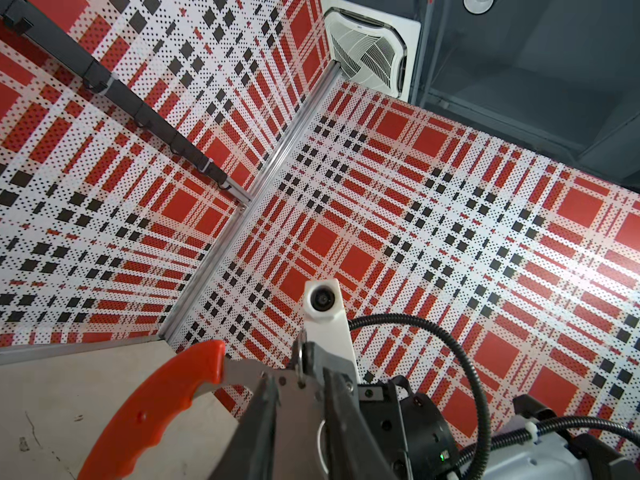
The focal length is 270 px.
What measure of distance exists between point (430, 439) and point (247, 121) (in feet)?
2.206

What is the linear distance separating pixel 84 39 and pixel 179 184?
288 mm

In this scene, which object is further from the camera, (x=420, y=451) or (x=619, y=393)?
(x=619, y=393)

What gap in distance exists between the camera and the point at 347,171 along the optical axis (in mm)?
797

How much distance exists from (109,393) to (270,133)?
2.226 feet

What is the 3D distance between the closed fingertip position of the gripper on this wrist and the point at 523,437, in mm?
331

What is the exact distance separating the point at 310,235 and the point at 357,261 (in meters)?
0.150

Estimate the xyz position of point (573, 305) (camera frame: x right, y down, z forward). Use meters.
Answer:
(0.545, 0.131, 0.627)

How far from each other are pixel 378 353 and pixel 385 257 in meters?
0.227

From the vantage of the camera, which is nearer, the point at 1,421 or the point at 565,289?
the point at 1,421

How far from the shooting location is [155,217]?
23.18 inches

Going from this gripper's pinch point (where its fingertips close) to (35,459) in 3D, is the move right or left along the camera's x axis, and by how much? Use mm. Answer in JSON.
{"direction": "left", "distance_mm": 371}

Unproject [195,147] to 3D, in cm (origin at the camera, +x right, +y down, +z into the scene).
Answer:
(-25.5, -17.6, 52.9)

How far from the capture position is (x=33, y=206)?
1.287ft

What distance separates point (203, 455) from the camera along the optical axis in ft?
1.667

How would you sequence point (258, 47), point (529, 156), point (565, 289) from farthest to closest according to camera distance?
point (529, 156)
point (565, 289)
point (258, 47)

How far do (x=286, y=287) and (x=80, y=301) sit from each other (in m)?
0.473

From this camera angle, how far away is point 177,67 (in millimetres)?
457

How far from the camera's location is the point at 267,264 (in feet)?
2.592

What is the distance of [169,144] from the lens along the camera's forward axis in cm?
48.0

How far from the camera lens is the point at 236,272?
2.640 feet

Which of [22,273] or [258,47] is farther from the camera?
[258,47]

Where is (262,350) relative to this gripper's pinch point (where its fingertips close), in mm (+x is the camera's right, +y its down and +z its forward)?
(-154, 236, 647)

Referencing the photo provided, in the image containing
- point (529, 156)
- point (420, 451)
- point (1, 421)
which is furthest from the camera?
point (529, 156)

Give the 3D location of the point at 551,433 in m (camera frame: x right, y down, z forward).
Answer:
(0.241, 0.189, 0.303)

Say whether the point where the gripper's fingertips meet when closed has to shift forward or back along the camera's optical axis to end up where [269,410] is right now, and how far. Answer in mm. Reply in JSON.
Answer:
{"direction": "back", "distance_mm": 18}

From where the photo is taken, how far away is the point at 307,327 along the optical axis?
0.764 feet
